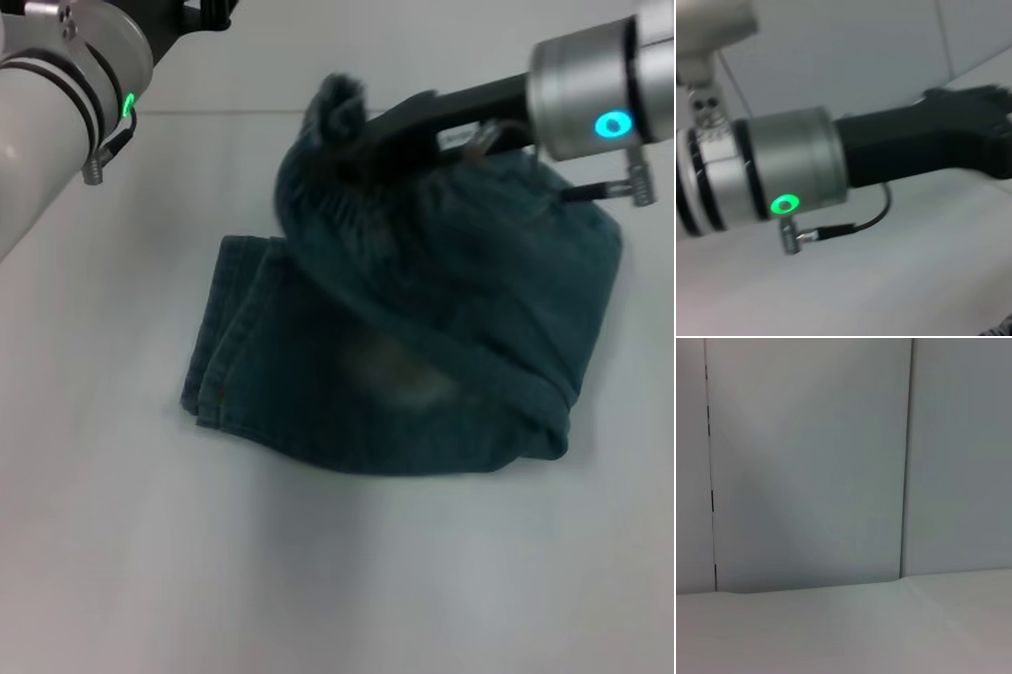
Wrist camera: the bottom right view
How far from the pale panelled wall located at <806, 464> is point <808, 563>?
19.0 cm

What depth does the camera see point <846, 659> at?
58.5 cm

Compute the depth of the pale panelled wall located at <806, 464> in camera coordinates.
74.9 cm

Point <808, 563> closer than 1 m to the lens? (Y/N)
Y

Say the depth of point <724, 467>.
71.9 cm

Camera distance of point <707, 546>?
74.8 cm

